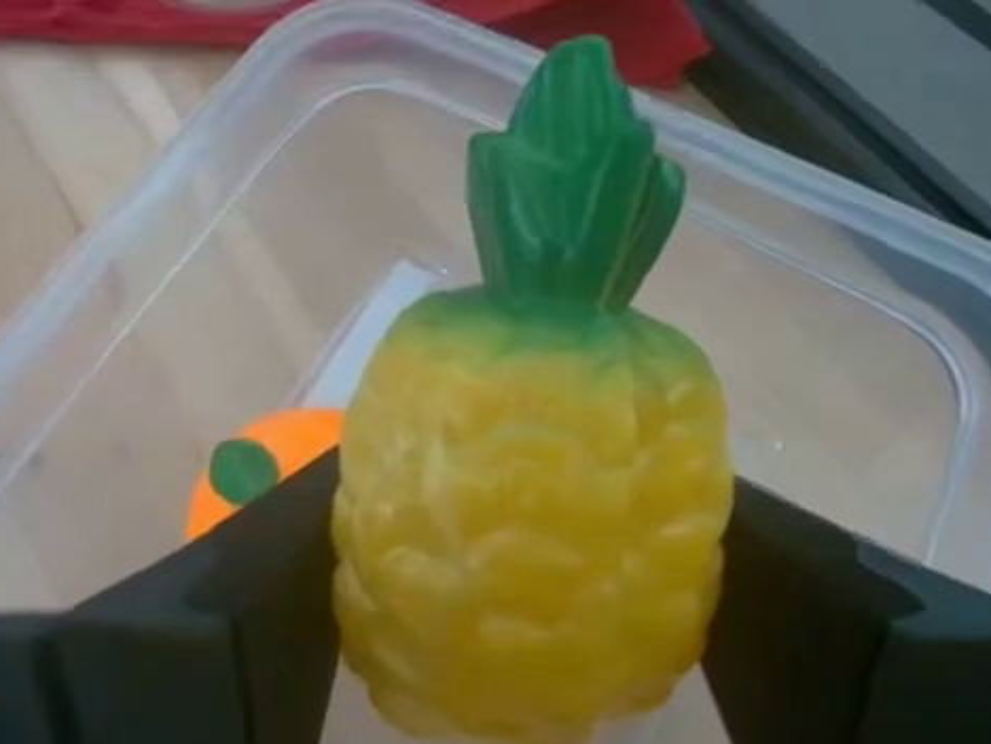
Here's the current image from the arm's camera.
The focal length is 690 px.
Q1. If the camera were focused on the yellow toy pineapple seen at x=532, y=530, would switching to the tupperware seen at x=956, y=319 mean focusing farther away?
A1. yes

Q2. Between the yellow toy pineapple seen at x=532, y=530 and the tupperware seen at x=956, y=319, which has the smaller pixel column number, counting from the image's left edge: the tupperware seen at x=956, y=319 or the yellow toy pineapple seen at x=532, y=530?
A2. the yellow toy pineapple

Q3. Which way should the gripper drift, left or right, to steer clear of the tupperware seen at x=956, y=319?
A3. left

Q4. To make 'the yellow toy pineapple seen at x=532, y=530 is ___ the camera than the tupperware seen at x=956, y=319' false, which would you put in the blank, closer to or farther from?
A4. farther from

